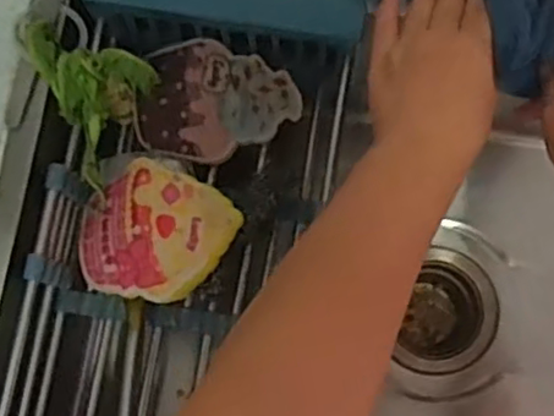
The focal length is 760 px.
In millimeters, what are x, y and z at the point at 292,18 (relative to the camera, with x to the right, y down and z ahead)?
(11, -132, 533)

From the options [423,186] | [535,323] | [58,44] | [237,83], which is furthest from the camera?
[535,323]

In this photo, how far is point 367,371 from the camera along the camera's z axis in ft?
1.090

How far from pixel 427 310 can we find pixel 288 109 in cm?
26.3

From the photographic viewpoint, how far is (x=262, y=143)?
1.845 feet

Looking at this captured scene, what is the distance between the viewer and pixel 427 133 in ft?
1.370

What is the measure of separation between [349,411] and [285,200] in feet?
0.787

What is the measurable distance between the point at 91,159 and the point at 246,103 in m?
0.118

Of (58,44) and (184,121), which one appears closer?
(58,44)

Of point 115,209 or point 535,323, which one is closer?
point 115,209

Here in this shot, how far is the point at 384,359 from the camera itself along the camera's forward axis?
34.1 centimetres

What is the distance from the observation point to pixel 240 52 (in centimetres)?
56.3

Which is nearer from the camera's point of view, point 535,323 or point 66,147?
point 66,147

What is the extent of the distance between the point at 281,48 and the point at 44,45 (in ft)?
0.531

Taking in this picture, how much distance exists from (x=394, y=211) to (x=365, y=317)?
66 millimetres

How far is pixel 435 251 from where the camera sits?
682 mm

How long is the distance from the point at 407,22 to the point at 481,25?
0.152 ft

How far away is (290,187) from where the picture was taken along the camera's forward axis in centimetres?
53.7

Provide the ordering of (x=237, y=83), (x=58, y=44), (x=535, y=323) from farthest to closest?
1. (x=535, y=323)
2. (x=237, y=83)
3. (x=58, y=44)

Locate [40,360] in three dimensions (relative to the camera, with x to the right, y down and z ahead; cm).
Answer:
(-16.2, 10.5, 53.0)

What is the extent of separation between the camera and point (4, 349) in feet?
1.584

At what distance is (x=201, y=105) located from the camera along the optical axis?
1.825ft

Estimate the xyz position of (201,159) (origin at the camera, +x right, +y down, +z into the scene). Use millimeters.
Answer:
(-55, -35, 560)
